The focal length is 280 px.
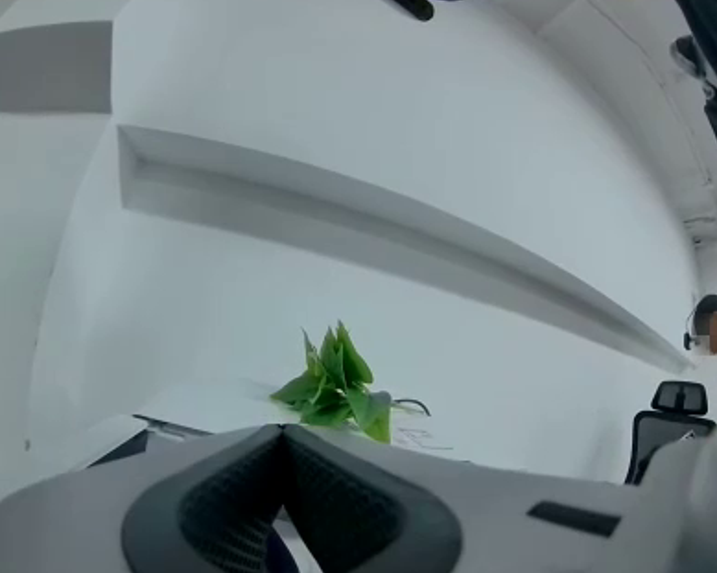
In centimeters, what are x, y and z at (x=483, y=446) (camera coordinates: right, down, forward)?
(47.7, 56.5, 93.0)

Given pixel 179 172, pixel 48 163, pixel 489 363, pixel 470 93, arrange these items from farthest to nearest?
pixel 489 363 > pixel 470 93 > pixel 179 172 > pixel 48 163

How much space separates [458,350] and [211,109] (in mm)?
952

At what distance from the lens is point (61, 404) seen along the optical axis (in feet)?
1.159

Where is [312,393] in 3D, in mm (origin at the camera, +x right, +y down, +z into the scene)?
(-52, 130, 319)

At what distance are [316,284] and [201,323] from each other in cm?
30.8

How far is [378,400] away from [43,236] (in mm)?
643

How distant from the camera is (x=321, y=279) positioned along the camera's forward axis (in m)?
0.729

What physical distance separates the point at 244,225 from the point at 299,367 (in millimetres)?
394

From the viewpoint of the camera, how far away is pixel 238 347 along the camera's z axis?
61.6 centimetres

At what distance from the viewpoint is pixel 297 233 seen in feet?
2.351

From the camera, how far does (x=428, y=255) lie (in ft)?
2.906

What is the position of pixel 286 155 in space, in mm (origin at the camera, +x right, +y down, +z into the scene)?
(-141, -279, 542)

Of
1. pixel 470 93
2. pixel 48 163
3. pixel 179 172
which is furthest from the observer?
pixel 470 93

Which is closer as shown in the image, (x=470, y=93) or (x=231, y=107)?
(x=231, y=107)

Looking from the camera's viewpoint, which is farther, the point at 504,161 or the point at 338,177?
the point at 504,161

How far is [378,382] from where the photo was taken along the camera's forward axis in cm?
76.6

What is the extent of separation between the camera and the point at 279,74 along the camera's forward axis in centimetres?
53.8

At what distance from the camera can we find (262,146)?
52.1 centimetres

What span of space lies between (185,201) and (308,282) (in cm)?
38.9

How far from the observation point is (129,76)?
387mm

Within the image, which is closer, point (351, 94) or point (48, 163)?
point (48, 163)

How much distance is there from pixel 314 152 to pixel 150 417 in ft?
1.859
